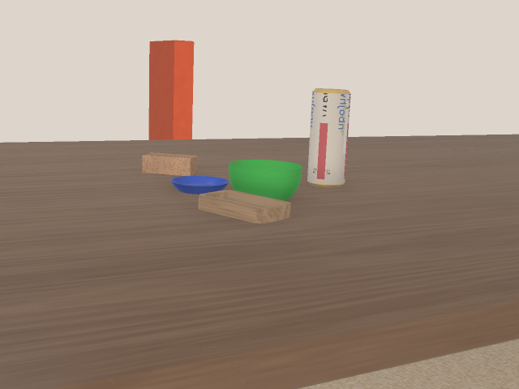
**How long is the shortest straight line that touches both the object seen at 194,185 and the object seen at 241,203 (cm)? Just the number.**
4.4

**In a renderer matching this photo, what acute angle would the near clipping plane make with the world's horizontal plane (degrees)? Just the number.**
79

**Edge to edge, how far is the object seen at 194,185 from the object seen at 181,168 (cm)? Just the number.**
6.2

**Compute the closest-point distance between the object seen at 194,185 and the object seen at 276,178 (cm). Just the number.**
0.9

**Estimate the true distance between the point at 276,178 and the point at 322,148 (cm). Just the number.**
14.3

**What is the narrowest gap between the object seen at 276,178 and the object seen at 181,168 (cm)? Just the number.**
11.9

